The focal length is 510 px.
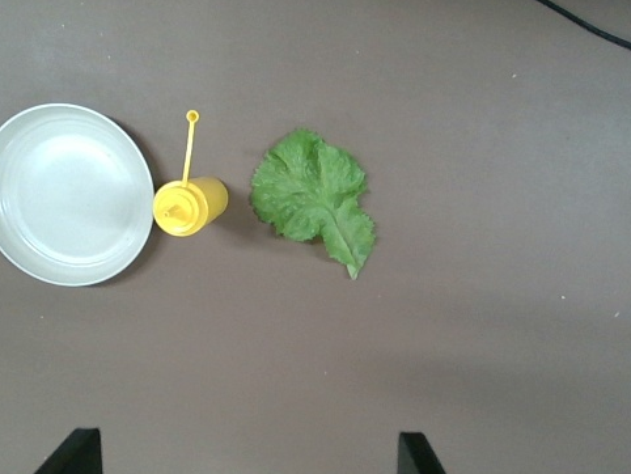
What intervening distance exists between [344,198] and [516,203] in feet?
0.62

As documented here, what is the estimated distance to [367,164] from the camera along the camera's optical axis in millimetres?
561

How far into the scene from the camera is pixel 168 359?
589mm

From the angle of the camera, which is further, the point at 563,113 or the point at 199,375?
the point at 199,375

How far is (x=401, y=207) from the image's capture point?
1.864 feet

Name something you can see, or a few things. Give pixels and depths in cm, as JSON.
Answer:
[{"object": "smooth pale plate", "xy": [66, 195], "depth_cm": 55.6}, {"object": "bottle", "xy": [187, 204], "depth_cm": 41.3}]

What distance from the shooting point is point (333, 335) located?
58.7 cm

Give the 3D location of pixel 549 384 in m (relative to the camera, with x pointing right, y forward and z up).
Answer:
(0.272, 0.597, -0.172)

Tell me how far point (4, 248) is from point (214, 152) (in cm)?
25.9

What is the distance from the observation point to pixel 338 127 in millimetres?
556

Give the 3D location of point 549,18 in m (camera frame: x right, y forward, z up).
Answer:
(0.240, 0.542, 0.224)

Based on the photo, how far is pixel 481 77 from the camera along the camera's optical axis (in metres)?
0.55

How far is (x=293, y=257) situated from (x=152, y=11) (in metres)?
0.30

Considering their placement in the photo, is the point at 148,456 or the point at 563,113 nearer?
the point at 563,113

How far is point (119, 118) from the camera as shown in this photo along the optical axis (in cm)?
55.1

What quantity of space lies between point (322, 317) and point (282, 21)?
0.33 m

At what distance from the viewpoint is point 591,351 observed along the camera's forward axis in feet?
1.94
